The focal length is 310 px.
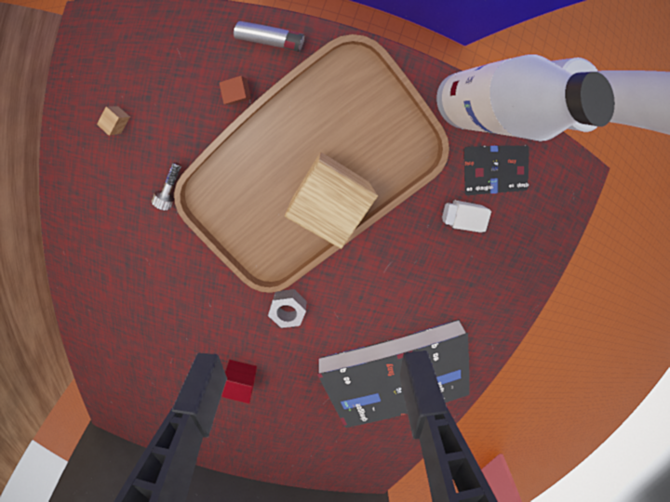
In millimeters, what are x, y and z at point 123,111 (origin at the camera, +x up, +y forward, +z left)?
(155, 264, 234)

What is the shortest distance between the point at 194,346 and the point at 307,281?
198 mm

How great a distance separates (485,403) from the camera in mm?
1699

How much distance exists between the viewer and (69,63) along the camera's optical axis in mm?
230

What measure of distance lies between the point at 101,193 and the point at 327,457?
0.593 m

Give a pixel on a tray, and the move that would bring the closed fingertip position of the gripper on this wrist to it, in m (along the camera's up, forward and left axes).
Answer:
[284,142], offset (0.147, 0.185, 0.041)

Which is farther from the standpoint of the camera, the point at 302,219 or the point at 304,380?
the point at 304,380

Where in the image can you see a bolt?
[166,195]

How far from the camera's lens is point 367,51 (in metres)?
0.253

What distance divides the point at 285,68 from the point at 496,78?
19.2 centimetres

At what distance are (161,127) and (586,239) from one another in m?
1.763

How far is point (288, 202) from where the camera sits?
313 mm

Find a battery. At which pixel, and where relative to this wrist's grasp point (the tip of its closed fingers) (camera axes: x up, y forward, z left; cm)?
[269, 35], offset (23.7, 12.8, 5.1)

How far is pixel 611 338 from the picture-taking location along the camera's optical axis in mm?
1569

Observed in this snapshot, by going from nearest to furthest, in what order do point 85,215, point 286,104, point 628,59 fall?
point 286,104
point 85,215
point 628,59

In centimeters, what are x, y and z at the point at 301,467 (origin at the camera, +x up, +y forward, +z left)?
(-45.3, 54.1, 7.1)

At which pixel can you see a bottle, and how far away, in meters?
(525, 99), 0.146 meters

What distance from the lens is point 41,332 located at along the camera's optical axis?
46.2cm

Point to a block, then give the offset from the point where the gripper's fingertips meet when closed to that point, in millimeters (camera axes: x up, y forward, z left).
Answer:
(330, 201), offset (82, 149, -5)

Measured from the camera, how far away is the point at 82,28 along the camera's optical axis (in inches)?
8.40

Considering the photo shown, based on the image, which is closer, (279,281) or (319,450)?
(279,281)

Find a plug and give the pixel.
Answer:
(466, 216)

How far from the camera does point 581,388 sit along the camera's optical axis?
5.816 ft
